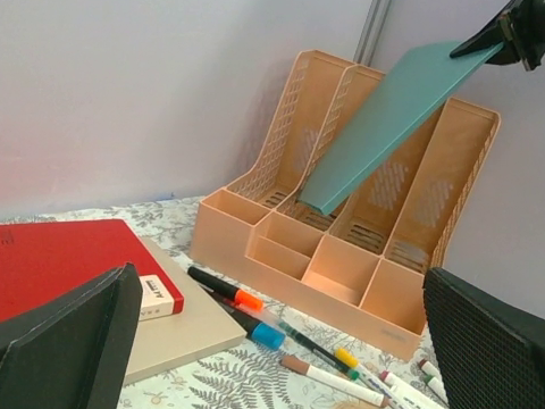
Measured from the camera, pixel <281, 173> is 94.4 cm away.
As the crow flies, pixel <281, 173> to pixel <114, 257> is 41.7 cm.
The vector from pixel <177, 34> to pixel <457, 44> has a length of 38.3 cm.
